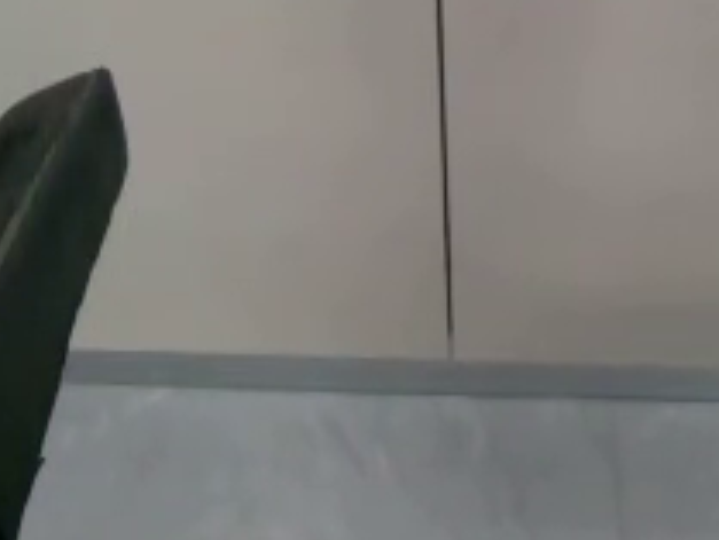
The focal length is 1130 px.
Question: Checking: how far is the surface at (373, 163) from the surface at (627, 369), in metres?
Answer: Approx. 0.286 m.

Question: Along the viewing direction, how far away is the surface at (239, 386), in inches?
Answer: Approx. 34.9 in.

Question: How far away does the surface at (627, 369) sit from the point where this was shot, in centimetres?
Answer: Approx. 81.0 cm.

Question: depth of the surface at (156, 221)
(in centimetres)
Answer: Approx. 70.2 cm.

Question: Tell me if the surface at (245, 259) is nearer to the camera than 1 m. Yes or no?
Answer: Yes.

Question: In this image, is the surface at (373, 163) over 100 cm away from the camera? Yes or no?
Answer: No.

